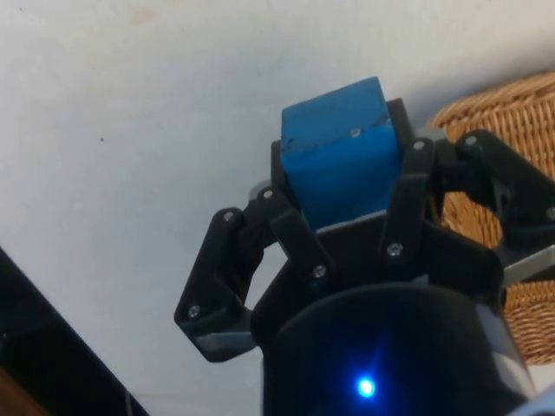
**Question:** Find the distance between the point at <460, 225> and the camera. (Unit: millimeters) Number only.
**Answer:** 422

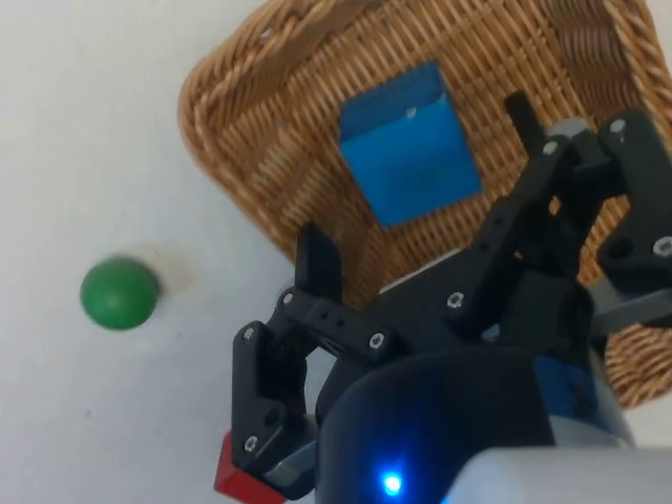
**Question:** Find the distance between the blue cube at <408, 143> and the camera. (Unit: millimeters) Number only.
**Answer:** 273

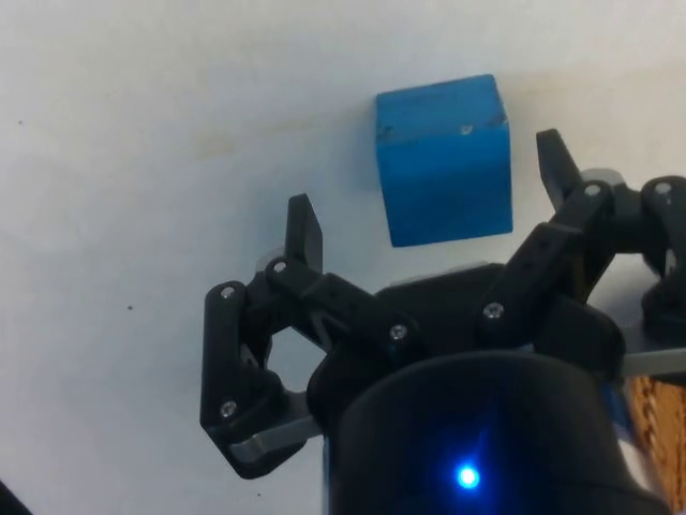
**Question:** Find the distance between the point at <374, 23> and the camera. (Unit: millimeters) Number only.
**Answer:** 265

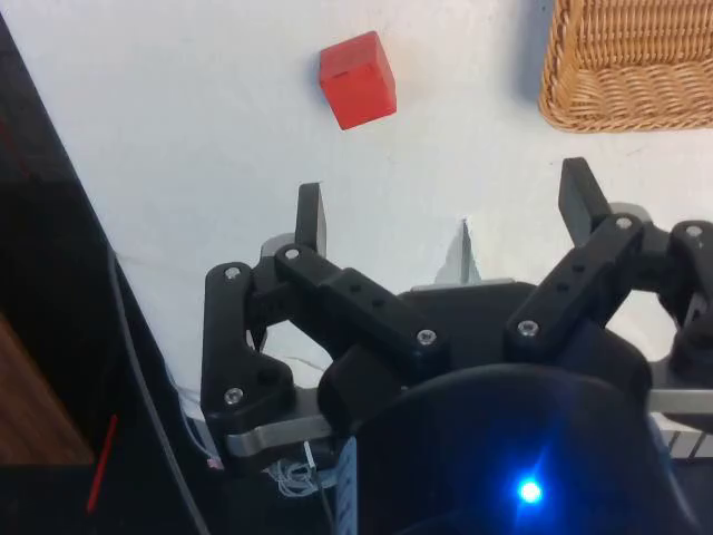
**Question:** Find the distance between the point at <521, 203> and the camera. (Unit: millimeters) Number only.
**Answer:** 679

